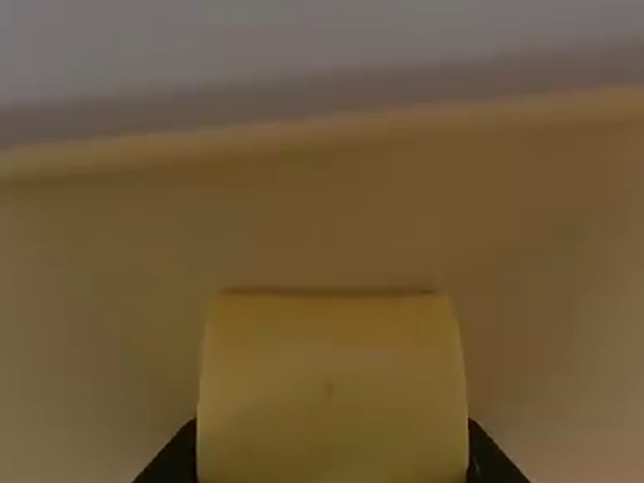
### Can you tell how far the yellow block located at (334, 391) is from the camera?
approx. 3.0 inches

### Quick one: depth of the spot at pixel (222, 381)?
approx. 3.0 inches

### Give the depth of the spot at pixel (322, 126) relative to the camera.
approx. 3.1 inches

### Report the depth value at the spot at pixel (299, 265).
approx. 3.3 inches

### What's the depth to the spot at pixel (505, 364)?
approx. 3.7 inches

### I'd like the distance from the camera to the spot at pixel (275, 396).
approx. 3.0 inches

